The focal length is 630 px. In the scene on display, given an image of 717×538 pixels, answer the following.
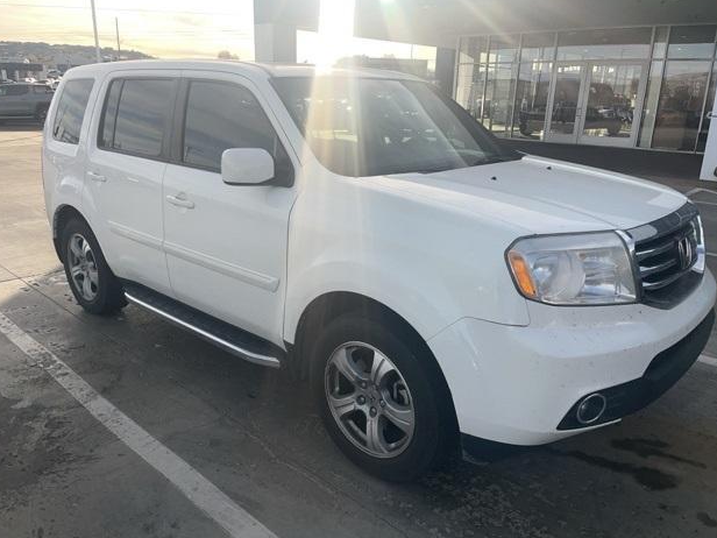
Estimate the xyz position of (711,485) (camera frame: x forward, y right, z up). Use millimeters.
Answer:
(2991, 1689, -1032)

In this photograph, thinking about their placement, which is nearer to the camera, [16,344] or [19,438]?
[19,438]

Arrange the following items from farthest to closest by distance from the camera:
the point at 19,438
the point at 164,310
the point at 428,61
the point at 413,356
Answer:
the point at 428,61 > the point at 164,310 > the point at 19,438 > the point at 413,356

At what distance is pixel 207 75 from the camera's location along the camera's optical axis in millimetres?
3696

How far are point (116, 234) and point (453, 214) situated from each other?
108 inches

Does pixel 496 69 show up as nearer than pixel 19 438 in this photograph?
No

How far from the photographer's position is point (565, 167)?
3789mm

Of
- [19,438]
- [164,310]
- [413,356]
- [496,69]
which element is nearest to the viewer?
[413,356]

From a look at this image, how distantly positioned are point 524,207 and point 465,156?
116 centimetres

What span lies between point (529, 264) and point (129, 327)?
3.51 metres

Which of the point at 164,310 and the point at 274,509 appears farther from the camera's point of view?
the point at 164,310

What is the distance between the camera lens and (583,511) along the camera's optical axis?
110 inches

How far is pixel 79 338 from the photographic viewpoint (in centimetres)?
466

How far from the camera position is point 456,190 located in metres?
2.86

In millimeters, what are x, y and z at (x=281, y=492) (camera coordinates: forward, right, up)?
(2918, -360, -1036)

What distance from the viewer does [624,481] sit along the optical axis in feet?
9.90

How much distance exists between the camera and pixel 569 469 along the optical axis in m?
3.12

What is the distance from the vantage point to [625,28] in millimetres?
18677

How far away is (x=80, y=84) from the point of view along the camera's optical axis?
191 inches

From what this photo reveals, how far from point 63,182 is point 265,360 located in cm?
268

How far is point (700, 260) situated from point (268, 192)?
2255 millimetres

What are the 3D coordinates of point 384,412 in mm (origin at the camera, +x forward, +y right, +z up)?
(2895, 121, -663)

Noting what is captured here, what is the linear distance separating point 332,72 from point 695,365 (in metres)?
3.11
